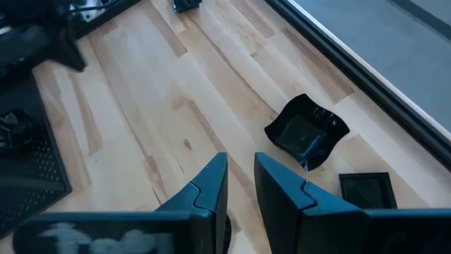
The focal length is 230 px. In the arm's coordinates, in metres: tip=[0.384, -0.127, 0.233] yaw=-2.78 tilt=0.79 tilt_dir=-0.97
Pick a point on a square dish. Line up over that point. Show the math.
Square dish: at (366, 189)
Spot straight below the gripper: (270, 203)
Gap right in the picture ≈ 0.127 m
Gap up in the picture ≈ 0.015 m
Picture right, in the arm's axes = (cos(yaw), sin(yaw)) = (cos(-2.78), sin(-2.78)) = (-0.935, -0.354)
Picture up, in the arm's axes = (-sin(yaw), cos(yaw)) = (0.354, -0.935)
Move = gap right × picture right + gap up × picture up = 0.127 × (-0.935, -0.354) + 0.015 × (0.354, -0.935) = (-0.113, -0.059) m
Goal = tip + move = (0.384, -0.127) + (-0.113, -0.059) = (0.271, -0.186) m
Distance to move = √((-0.113)² + (-0.059)²) = 0.127 m
Lined up already (within 0.02 m)? 0.127 ≥ 0.02, so no
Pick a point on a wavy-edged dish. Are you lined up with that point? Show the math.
Wavy-edged dish: at (307, 135)
Spot straight below the gripper: (270, 203)
Gap right in the picture ≈ 0.061 m
Gap up in the picture ≈ 0.094 m
Picture right, in the arm's axes = (cos(yaw), sin(yaw)) = (cos(-2.78), sin(-2.78)) = (-0.935, -0.354)
Picture up, in the arm's axes = (-sin(yaw), cos(yaw)) = (0.354, -0.935)
Move = gap right × picture right + gap up × picture up = 0.061 × (-0.935, -0.354) + 0.094 × (0.354, -0.935) = (-0.024, -0.109) m
Goal = tip + move = (0.384, -0.127) + (-0.024, -0.109) = (0.360, -0.236) m
Distance to move = √((-0.024)² + (-0.109)²) = 0.112 m
Lined up (within 0.02 m)? 0.112 ≥ 0.02, so no
